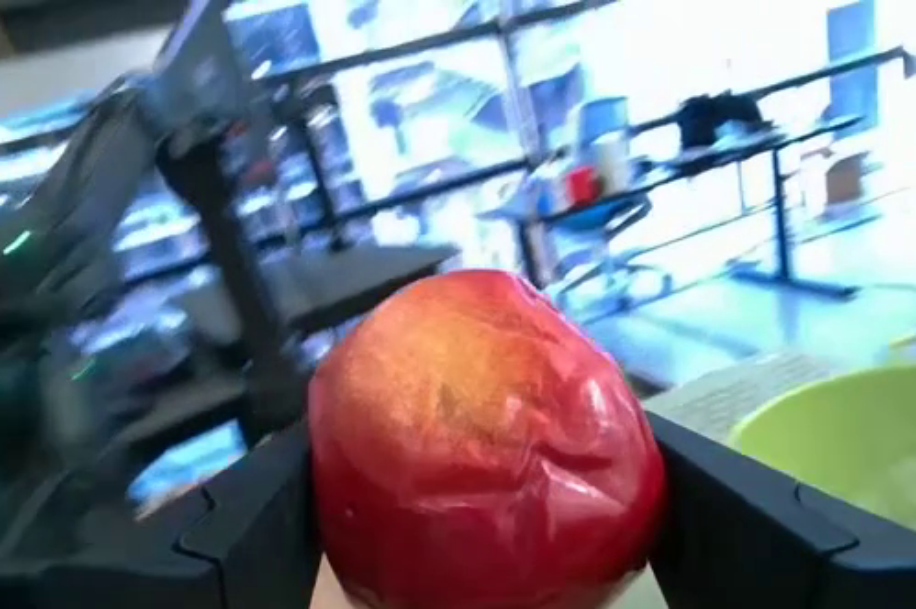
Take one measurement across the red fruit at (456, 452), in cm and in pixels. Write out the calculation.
Actual size ≈ 5.2 cm
Edge pixels: (345, 341), (606, 602)
Size in pixels = √((606 - 345)² + (602 - 341)²) = 369 px
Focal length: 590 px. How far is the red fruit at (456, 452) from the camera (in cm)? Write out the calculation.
Depth = focal length × actual size / size in pixels = 590 × 5.2 / 369 = 8.3 cm
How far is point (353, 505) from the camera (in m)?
0.08
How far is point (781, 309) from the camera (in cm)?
284.0
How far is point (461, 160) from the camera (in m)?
3.68
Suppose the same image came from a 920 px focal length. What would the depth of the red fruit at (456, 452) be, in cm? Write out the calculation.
Depth = focal length × actual size / size in pixels = 920 × 5.2 / 369 = 13.0 cm
